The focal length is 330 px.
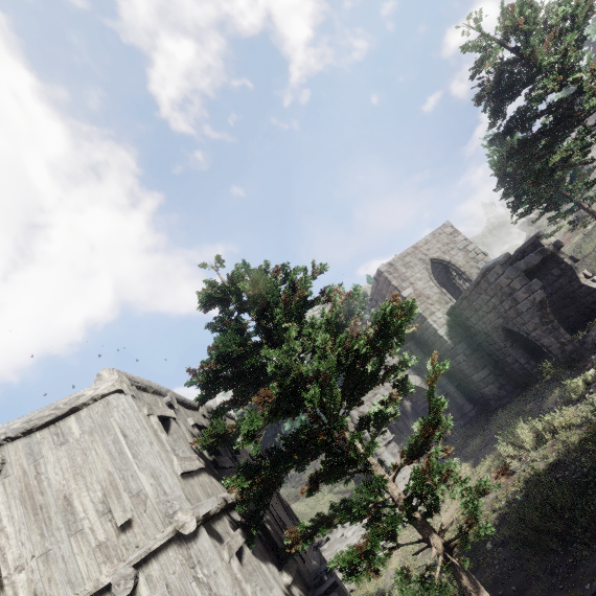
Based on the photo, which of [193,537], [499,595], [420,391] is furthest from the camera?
[420,391]

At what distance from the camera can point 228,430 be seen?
24.0 feet

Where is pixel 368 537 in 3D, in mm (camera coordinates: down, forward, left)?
(3808, 5325, -1121)

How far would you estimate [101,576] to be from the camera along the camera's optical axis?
4.60 meters

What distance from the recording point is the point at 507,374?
57.1 ft

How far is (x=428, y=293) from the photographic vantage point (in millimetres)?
19683

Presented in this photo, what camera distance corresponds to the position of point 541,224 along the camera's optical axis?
217ft

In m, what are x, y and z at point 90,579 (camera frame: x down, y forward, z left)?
(3.91, 4.66, 2.87)

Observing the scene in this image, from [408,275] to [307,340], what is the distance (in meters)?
13.6

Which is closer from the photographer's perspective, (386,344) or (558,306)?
(386,344)

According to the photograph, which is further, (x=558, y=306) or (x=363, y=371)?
(x=558, y=306)

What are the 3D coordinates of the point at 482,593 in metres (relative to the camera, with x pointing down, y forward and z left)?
(5.50, 6.25, -3.43)

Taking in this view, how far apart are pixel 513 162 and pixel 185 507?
81.5 ft

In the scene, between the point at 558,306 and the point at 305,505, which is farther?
the point at 305,505

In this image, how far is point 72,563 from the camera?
4757mm

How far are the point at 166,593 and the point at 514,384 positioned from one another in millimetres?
18163

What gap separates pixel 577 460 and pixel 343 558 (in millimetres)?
7509

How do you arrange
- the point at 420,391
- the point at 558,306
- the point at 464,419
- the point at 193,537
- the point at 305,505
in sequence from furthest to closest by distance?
1. the point at 305,505
2. the point at 420,391
3. the point at 464,419
4. the point at 558,306
5. the point at 193,537

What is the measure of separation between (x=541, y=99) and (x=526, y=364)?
441 inches

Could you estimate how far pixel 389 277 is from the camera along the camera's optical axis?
66.5 feet

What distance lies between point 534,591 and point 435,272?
2075cm

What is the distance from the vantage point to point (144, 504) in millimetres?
5042

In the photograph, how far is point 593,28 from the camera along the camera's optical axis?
72.0 metres
